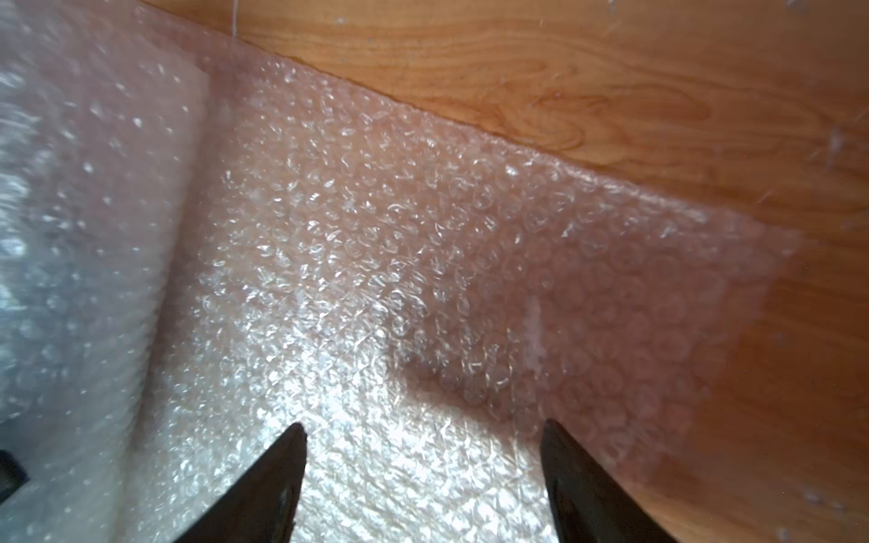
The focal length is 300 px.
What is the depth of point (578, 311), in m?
0.110
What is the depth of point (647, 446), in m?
0.105
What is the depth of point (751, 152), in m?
0.097
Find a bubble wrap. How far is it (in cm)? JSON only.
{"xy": [427, 289], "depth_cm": 12.6}
